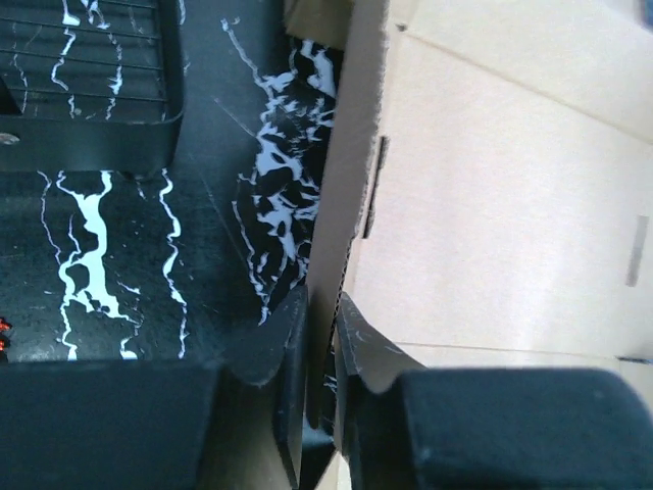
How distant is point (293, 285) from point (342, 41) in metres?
0.16

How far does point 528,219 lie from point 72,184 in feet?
0.92

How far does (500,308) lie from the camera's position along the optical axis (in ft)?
0.91

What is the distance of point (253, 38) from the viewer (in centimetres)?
24.3

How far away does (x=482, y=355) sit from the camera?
27.3cm

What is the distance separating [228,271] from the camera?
0.22m

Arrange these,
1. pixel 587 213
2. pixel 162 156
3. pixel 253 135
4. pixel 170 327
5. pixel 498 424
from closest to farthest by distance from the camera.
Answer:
pixel 498 424
pixel 162 156
pixel 170 327
pixel 253 135
pixel 587 213

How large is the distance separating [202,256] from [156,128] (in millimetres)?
82

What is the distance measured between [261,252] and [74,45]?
0.14m

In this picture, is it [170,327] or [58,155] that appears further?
[170,327]

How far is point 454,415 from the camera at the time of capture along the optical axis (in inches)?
1.41

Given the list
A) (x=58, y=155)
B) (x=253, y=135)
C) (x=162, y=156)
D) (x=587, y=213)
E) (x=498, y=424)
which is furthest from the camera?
(x=587, y=213)

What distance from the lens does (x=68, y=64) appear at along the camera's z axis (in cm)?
20.2

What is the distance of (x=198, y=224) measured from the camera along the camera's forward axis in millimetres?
217

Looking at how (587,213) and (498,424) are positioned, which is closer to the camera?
(498,424)

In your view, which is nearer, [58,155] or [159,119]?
[58,155]

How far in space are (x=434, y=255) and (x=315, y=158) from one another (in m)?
0.10

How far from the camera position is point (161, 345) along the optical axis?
203mm

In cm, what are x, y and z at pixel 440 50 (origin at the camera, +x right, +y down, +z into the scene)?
(6.7, -11.7, 23.4)

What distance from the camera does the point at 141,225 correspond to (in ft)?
0.68

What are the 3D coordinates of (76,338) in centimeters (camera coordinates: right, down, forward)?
(-12.1, 4.3, 18.9)

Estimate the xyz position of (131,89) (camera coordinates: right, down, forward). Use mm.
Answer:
(-106, -86, 212)
